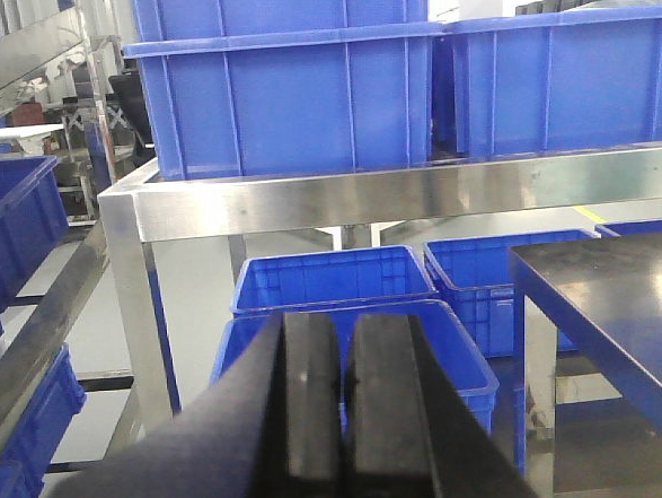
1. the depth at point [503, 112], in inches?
About 26.2 inches.
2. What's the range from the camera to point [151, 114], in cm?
About 64.1 centimeters.
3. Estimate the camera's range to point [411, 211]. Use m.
About 0.624 meters.
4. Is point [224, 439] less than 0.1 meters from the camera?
Yes.
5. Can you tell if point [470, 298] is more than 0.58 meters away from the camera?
Yes.
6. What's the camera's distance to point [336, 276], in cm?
About 139.5 centimeters.
